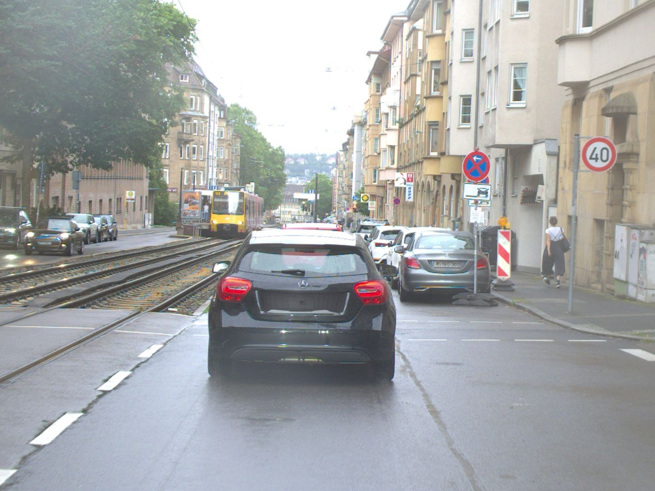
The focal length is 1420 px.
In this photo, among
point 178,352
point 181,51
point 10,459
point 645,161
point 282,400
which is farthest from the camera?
point 181,51

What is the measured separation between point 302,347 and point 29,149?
67145 millimetres

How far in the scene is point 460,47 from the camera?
6499cm

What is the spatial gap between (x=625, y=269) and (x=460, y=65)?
3588 cm

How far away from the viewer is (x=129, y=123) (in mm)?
63976

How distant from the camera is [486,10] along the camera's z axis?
58.2 metres

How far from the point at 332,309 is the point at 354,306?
228 mm

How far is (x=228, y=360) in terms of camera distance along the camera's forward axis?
12.8m

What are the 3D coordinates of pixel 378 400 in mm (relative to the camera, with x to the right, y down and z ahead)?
(447, 1352, 12463)

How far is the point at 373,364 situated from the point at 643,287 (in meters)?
15.1

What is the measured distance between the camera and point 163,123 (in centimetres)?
6622

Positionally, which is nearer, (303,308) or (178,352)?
(303,308)

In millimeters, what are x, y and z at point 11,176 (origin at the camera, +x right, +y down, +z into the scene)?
(-16346, -3558, 73908)

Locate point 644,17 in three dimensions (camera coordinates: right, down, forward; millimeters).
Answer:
(6616, -4718, 29575)

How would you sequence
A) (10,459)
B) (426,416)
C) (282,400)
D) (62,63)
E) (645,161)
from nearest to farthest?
1. (10,459)
2. (426,416)
3. (282,400)
4. (645,161)
5. (62,63)

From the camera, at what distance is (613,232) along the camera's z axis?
108 ft

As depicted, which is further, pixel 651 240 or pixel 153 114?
pixel 153 114

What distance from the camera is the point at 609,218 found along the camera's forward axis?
3277 centimetres

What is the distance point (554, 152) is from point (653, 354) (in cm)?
2535

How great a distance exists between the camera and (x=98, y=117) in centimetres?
6425

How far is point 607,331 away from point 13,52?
2691 cm

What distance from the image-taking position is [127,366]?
14348 mm

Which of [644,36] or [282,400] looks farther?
[644,36]
